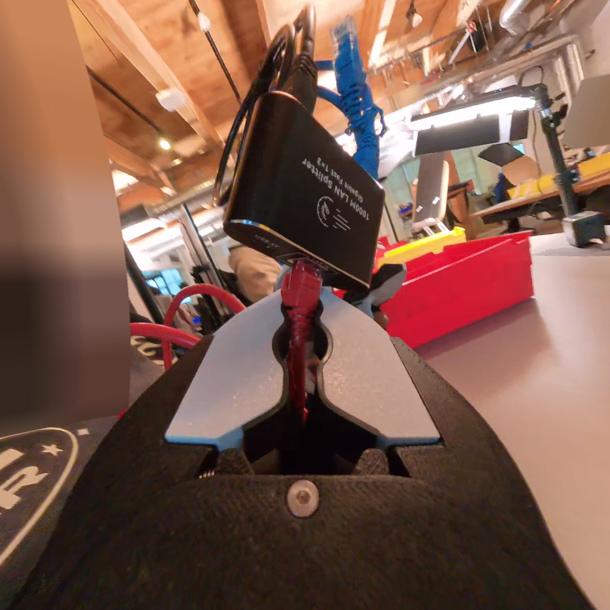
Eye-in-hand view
Question: camera to the spot at <370, 124> distance pls
Answer in cm. Number only.
Answer: 15.6

Question: camera to the spot at <560, 248> distance pls
Answer in cm. Number only.
Answer: 62.9

Question: camera to the black switch at <305, 186> distance pls
Answer in cm. Number only.
Answer: 9.9

Question: camera to the spot at <184, 85> distance pls
Answer in cm. Number only.
Answer: 335.1

Question: camera to the yellow bin at <426, 243> distance pls
Answer in cm. Number only.
Answer: 90.0

Question: camera to the red bin at <454, 282> distance pls
Answer in cm. Number only.
Answer: 40.5

Question: the spot at <414, 16> vs the spot at <270, 423>, which is further away
Answer: spot at <414, 16>

Question: Please determine how far apart the yellow bin at <426, 243> and the red bin at <454, 282> are. Answer in cm. Number only.
Answer: 55.1

